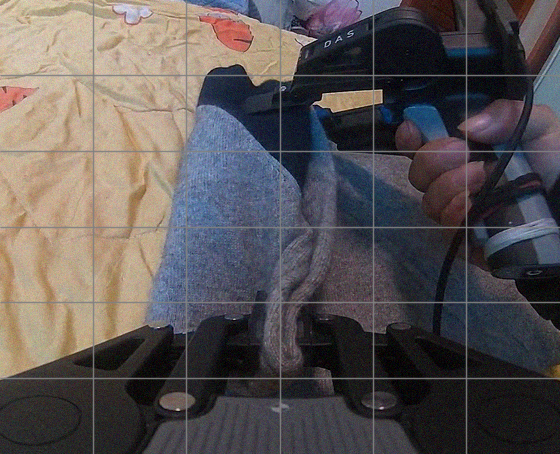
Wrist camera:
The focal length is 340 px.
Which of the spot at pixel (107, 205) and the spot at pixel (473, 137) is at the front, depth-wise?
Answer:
the spot at pixel (473, 137)
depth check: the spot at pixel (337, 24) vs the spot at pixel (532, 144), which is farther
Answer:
the spot at pixel (337, 24)
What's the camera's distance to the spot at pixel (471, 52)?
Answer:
13.9 centimetres
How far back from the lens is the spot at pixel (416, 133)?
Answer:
17.6 centimetres
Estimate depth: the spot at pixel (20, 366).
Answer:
10.9 centimetres
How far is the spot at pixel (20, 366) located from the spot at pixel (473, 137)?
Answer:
23.7 centimetres
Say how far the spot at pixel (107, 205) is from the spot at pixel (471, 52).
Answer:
21.9 centimetres
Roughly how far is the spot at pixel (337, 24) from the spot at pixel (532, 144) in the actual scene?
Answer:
197.7 centimetres
